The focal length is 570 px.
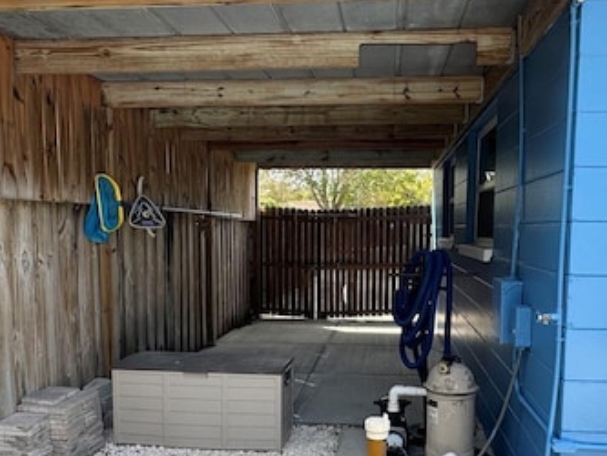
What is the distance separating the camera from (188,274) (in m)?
6.53

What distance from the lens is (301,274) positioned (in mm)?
10197

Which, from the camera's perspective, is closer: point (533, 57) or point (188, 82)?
point (533, 57)

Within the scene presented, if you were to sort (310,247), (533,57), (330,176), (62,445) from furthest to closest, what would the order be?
(330,176), (310,247), (62,445), (533,57)

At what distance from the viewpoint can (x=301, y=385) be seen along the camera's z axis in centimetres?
534

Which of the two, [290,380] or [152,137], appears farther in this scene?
[152,137]

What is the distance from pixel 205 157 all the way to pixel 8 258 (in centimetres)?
393

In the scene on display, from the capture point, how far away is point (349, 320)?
9.87 meters

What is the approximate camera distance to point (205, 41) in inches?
136

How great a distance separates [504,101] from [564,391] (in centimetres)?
199

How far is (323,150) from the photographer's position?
25.6 feet

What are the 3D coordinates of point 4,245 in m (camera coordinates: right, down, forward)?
(-1.71, 0.12, 3.47)

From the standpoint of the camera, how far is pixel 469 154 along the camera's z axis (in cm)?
504

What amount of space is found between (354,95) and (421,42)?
39.4 inches

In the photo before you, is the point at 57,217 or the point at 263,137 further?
the point at 263,137

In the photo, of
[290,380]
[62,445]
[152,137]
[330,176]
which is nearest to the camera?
[62,445]

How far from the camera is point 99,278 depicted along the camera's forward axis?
447 centimetres

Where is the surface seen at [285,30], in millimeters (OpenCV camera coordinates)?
(-83, -1083, 3306)

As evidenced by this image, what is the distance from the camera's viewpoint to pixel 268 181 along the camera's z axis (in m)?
21.5

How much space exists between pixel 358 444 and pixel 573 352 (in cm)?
197

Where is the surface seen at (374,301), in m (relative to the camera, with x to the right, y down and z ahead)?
(1.30, 1.35, 10.03)

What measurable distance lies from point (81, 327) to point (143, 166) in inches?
68.8

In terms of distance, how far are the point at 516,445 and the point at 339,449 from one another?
1252 mm
